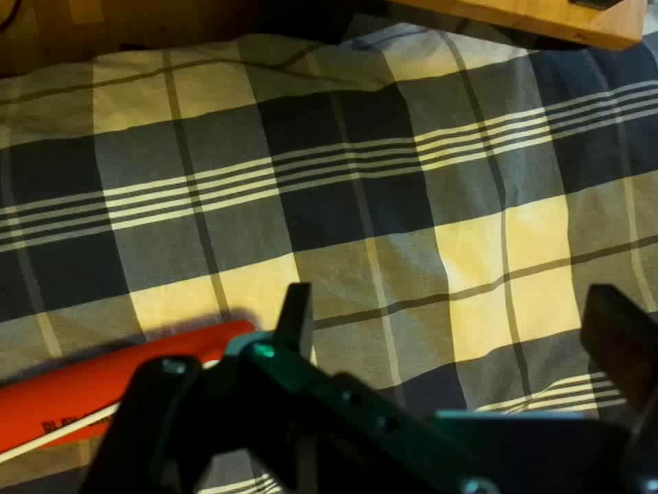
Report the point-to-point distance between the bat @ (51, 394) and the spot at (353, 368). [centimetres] 27.3
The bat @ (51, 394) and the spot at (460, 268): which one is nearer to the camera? bat @ (51, 394)
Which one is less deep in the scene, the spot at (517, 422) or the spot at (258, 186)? spot at (517, 422)
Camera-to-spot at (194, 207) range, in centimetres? 49.0
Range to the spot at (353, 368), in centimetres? 51.4
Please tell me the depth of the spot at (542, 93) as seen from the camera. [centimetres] 53.3
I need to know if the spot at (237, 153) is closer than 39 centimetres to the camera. nope
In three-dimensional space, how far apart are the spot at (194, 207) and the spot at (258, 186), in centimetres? 6.5
